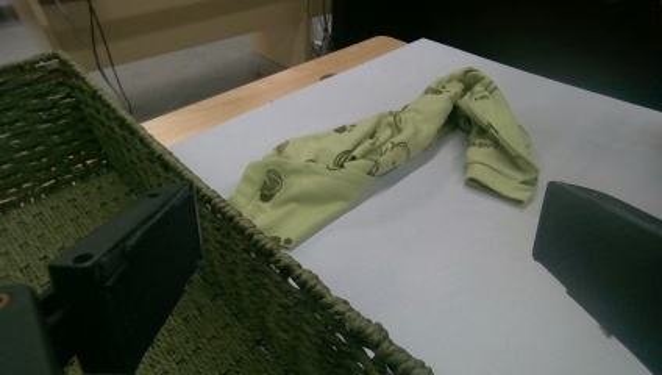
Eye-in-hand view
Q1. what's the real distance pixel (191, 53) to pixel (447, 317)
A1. 2453 mm

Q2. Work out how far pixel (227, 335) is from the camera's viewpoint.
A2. 229 mm

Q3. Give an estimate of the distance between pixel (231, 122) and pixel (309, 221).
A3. 199 mm

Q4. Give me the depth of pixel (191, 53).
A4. 2250 mm

